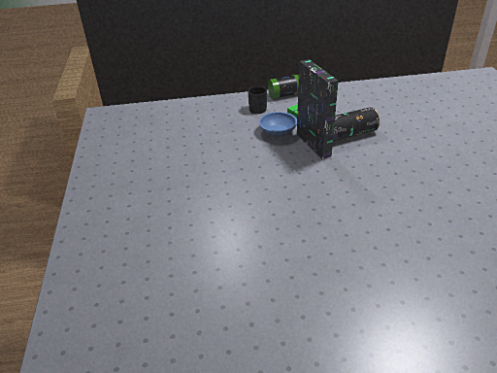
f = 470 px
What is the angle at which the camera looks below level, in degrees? 38°
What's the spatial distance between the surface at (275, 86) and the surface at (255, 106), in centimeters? 8.2 centimetres
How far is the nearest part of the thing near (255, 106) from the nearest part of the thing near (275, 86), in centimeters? 3.3 centimetres
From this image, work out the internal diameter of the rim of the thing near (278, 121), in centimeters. 7.8 centimetres
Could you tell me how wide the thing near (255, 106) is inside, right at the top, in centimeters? 4.0 centimetres
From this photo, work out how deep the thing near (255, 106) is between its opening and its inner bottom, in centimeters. 4.8 centimetres
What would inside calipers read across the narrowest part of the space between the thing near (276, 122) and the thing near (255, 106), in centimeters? 4.7 centimetres
